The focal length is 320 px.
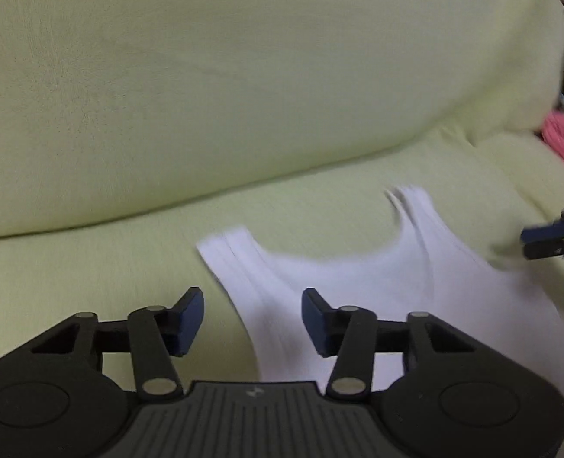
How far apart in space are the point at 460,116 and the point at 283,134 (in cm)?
42.2

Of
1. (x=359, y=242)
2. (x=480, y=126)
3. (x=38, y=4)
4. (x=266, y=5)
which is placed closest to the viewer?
(x=38, y=4)

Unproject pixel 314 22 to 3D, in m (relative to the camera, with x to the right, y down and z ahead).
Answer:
(0.030, -0.167, 0.222)

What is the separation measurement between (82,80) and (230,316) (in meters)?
0.201

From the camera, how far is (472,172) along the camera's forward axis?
45.3 cm

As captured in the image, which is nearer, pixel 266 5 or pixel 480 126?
pixel 266 5

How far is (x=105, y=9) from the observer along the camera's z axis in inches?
5.56

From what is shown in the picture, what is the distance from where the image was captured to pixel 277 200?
331 mm

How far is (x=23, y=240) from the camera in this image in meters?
0.238

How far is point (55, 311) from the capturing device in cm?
20.3

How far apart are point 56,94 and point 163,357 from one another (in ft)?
0.638

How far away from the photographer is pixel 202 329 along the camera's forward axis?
22.2 cm

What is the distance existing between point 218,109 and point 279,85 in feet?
0.187

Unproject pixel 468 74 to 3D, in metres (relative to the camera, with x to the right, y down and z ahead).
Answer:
(0.294, -0.231, 0.390)

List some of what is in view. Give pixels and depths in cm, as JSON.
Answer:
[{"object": "light green covered sofa seat", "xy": [66, 277], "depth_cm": 22.7}]

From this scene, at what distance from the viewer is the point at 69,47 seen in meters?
0.145

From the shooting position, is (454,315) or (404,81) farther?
(404,81)

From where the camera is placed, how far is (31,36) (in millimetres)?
125
